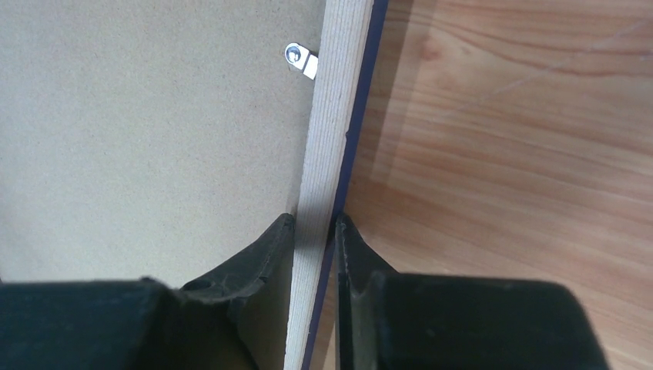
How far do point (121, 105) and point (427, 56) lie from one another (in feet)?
0.509

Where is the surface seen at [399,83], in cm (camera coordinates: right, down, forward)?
(2.8, -3.7, 12.2)

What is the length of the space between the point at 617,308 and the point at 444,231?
6.8 cm

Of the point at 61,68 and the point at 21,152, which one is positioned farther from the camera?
the point at 21,152

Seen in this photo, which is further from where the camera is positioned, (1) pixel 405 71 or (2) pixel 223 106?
(2) pixel 223 106

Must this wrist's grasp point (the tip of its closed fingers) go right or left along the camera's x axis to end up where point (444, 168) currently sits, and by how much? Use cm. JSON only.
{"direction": "right", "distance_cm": 5.3}

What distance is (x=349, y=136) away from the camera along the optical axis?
12.5cm

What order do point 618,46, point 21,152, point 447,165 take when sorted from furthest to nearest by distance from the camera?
point 21,152
point 447,165
point 618,46

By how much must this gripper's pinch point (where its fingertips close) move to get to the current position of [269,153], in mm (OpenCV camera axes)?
(-19, -32, 3)

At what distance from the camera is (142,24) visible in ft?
0.484

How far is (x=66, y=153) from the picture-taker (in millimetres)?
214

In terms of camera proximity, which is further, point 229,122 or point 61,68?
point 61,68

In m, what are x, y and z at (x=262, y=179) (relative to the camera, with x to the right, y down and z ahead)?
(-0.029, -0.002, 0.160)

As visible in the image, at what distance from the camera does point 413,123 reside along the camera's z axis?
12.6cm

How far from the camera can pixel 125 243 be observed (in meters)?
0.230

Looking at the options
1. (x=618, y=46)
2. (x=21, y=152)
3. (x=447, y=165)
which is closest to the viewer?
(x=618, y=46)

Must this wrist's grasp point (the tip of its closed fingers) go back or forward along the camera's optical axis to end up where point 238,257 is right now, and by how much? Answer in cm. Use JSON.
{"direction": "back", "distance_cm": 5.5}

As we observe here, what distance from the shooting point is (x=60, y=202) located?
0.242m

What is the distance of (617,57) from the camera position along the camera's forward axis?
0.096 metres

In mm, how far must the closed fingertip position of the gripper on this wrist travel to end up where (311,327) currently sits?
62

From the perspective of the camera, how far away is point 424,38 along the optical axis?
0.113m

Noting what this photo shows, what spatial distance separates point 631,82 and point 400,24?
0.071 metres

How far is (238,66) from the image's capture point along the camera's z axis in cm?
13.8

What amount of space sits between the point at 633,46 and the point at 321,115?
9.6 cm

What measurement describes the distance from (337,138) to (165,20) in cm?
9.3

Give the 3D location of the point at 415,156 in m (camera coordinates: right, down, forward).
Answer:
(0.037, -0.011, 0.131)

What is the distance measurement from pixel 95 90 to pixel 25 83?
0.206 feet
